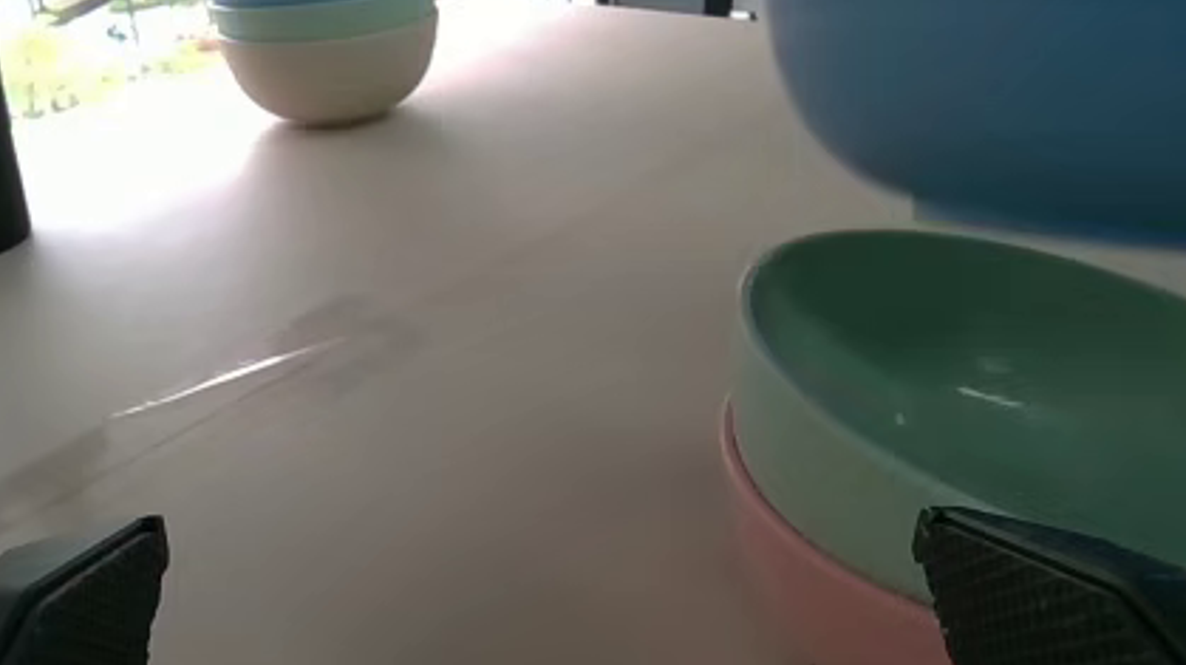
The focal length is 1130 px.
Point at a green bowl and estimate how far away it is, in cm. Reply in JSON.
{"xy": [369, 15], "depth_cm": 59.4}
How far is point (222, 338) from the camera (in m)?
0.418
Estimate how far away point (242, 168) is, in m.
0.589
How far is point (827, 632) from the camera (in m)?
0.218
